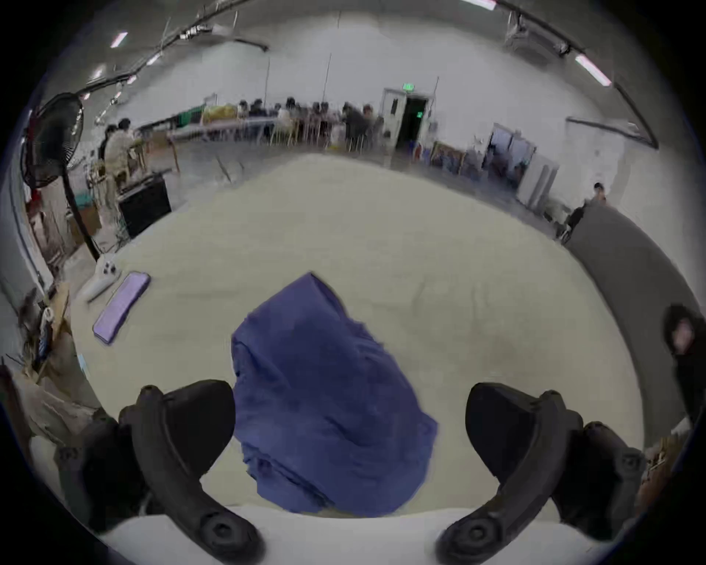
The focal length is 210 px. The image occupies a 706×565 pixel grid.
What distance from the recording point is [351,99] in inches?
197.93

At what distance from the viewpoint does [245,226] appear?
1.471 feet

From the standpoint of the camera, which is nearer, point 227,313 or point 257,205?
point 227,313

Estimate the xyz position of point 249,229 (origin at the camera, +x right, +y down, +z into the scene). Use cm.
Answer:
(-24.4, -12.7, 44.2)

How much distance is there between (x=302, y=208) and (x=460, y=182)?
5267mm

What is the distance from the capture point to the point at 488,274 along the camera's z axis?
18.28 inches

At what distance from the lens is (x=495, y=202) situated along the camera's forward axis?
3814mm

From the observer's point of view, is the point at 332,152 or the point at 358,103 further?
the point at 358,103

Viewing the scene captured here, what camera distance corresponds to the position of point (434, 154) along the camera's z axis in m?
5.16

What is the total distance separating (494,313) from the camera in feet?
1.19

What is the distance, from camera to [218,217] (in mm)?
467

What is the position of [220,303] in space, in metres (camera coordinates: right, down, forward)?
(-0.209, 0.032, 0.286)

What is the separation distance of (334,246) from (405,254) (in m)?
0.16

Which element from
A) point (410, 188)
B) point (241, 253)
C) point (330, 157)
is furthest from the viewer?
point (330, 157)

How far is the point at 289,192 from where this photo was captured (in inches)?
24.75

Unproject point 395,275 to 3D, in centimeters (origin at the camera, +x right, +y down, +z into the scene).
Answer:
(8.3, -1.6, 39.9)

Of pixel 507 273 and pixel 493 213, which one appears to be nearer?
pixel 507 273

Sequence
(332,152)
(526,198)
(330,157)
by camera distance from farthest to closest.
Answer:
(526,198)
(332,152)
(330,157)

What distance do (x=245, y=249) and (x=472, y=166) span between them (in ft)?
21.94

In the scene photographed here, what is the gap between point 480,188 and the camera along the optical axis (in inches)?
178.74

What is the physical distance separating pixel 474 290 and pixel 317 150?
4650 mm

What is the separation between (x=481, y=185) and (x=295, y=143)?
5.31 meters

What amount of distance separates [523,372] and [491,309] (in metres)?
0.15
